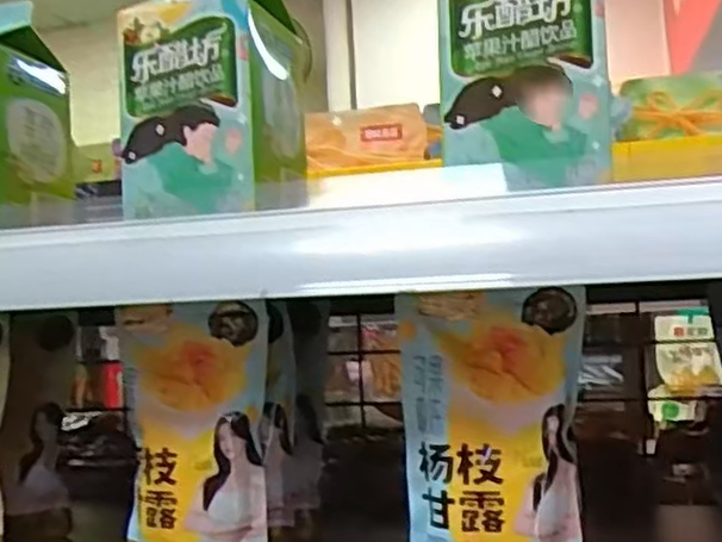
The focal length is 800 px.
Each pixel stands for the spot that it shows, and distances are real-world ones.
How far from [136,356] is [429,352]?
0.16m

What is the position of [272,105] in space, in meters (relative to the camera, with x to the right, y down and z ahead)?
(-0.044, -0.082, 0.402)

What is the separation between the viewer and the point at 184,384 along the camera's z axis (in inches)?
16.15

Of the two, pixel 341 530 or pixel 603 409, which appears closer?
pixel 341 530

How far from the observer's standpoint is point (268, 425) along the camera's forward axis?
1.425 feet

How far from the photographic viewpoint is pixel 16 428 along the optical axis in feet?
1.55

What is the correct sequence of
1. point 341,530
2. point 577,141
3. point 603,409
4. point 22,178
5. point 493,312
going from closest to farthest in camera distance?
point 577,141
point 493,312
point 22,178
point 341,530
point 603,409

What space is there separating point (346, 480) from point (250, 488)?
0.19 meters

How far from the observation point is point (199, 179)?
383mm

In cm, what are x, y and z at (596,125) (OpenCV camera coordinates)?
(10.0, -6.2, 34.1)

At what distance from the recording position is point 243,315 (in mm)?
405

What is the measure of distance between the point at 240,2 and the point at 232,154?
0.07 meters

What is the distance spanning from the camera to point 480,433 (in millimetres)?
364

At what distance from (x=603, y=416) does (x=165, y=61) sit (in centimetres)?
41.9

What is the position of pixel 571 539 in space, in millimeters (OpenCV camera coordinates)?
(97, 124, 366)

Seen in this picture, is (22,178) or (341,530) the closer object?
(22,178)

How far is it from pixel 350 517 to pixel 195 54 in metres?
0.31

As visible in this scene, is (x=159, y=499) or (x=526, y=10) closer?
(x=526, y=10)

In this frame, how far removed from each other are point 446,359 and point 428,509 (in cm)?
7.1

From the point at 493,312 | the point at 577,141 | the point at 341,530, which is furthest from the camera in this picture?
the point at 341,530

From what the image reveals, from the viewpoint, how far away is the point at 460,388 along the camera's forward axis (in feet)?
1.21

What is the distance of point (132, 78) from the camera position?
1.308 ft

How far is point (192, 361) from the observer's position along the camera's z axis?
1.337ft
